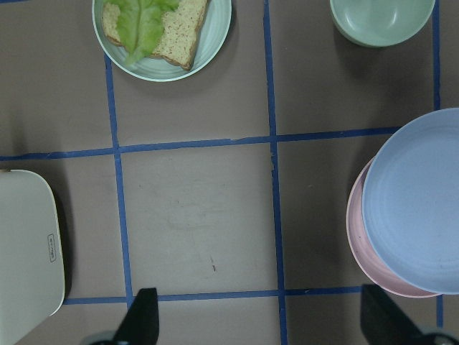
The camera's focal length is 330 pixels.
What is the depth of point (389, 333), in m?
0.119
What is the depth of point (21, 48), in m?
0.507
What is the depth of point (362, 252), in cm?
46.6
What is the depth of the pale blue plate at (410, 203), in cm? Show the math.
Physical span: about 21.7 cm
Edge pixels: (410, 122), (410, 283)
Span in the image = 283 - 122 = 161 px
Distance from the camera = focal length * physical span / span in the image = 330 * 21.7 / 161 = 44.5 cm
